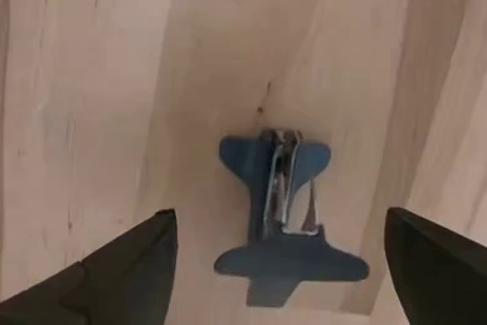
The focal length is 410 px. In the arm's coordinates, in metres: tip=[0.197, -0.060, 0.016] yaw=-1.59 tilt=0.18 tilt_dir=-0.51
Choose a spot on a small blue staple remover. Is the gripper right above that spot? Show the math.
Small blue staple remover: pixel (279, 219)
Going straight down, the gripper lands at: (271, 198)
Gap right in the image ≈ 0.003 m
Gap up in the image ≈ -0.007 m
Image right, in the arm's axes = (cos(yaw), sin(yaw)) = (cos(-1.59), sin(-1.59)) = (-0.019, -1.000)
Image up, in the arm's axes = (-sin(yaw), cos(yaw)) = (1.000, -0.019)
Move = gap right × image right + gap up × image up = 0.003 × (-0.019, -1.000) + (-0.007) × (1.000, -0.019) = (-0.007, -0.003) m
Target = tip + move = (0.197, -0.060) + (-0.007, -0.003) = (0.190, -0.063) m
Distance to move = √((-0.007)² + (-0.003)²) = 0.008 m
Lined up (within 0.02 m)? 0.008 < 0.02, so yes
